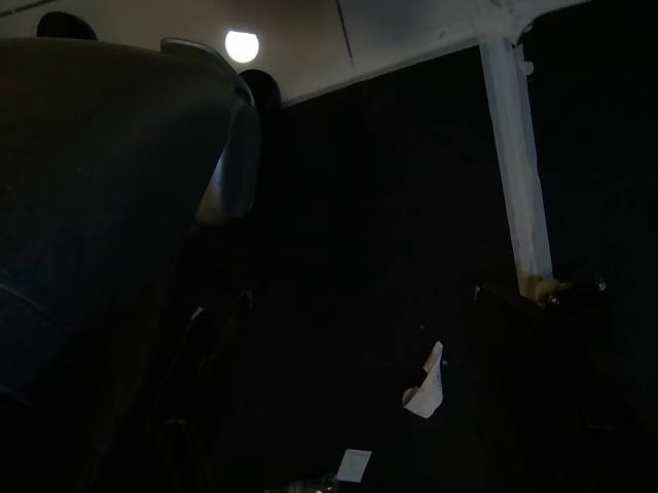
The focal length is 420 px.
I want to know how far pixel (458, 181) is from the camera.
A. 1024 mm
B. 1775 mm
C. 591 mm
C.
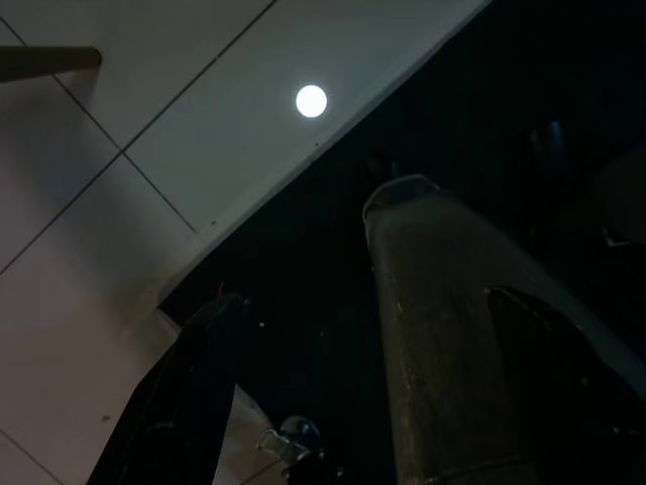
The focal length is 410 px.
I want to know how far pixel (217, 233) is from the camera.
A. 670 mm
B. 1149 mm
A.
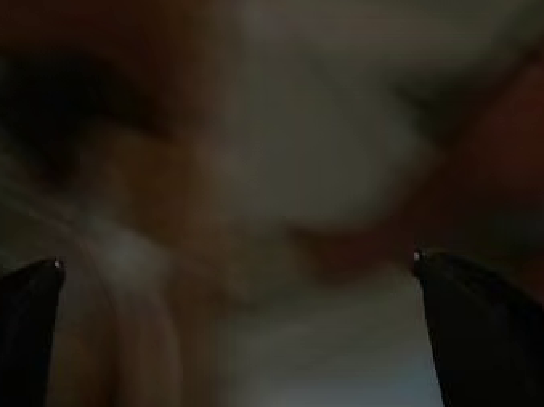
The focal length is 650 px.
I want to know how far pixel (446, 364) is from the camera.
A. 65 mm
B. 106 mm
B.
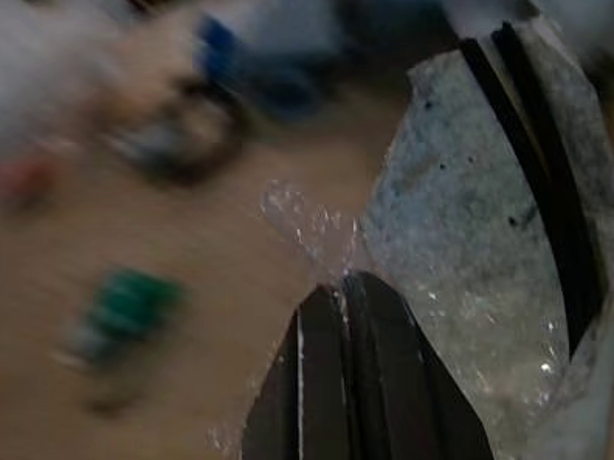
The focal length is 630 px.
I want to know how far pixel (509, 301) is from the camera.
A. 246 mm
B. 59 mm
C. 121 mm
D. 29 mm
C.
